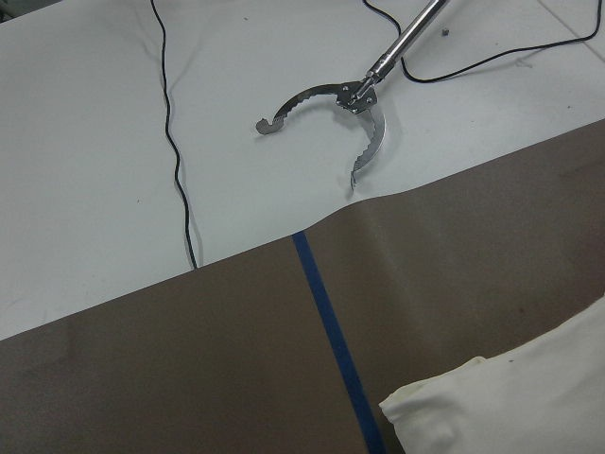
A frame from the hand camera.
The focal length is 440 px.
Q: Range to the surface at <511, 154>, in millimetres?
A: 348
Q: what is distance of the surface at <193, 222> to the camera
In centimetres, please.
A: 50
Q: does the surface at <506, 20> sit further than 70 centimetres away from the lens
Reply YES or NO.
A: NO.
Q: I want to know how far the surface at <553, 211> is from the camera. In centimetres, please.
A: 32
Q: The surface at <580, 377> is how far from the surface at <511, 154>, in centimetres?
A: 18
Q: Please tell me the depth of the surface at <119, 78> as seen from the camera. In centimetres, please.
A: 65
